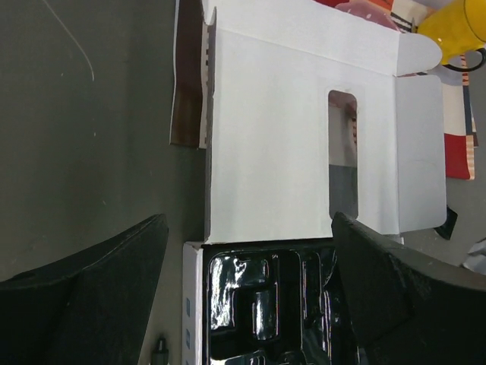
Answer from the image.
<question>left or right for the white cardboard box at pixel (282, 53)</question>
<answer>Right.</answer>
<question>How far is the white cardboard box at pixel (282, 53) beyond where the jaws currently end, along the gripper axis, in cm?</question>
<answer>22.6 cm ahead.</answer>
